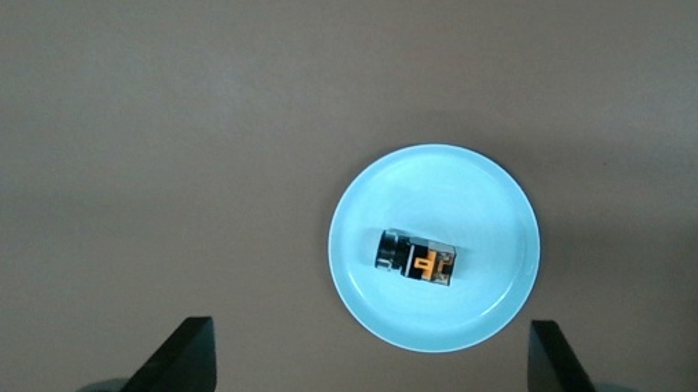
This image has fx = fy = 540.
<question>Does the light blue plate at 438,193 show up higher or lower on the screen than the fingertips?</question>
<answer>higher</answer>
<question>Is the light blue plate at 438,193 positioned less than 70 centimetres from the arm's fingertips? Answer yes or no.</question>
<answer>yes</answer>
